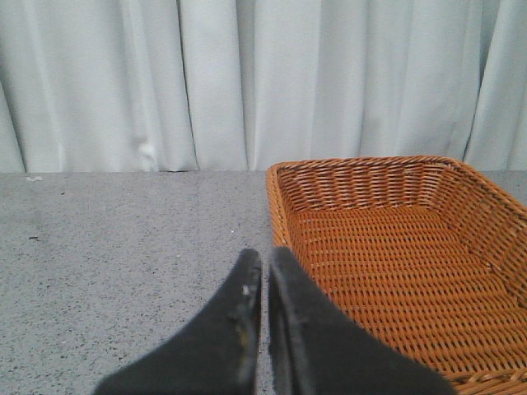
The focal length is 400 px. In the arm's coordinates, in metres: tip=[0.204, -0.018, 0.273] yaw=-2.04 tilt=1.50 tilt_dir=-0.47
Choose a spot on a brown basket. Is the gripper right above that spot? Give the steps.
Brown basket: at (379, 248)
Where the gripper would land: below the picture
Error right in the picture ≈ 0.130 m
Error up in the picture ≈ 0.265 m
Picture right, in the arm's axes = (cos(yaw), sin(yaw)) = (cos(-2.04), sin(-2.04)) = (-0.452, -0.892)
Picture up, in the arm's axes = (-sin(yaw), cos(yaw)) = (0.892, -0.452)
Move = error right × picture right + error up × picture up = 0.130 × (-0.452, -0.892) + 0.265 × (0.892, -0.452) = (0.178, -0.236) m
New position = tip + move = (0.204, -0.018) + (0.178, -0.236) = (0.382, -0.254) m
Length of the move = √(0.178² + (-0.236)²) = 0.296 m
Lined up (within 0.02 m)? 0.296 ≥ 0.02, so no
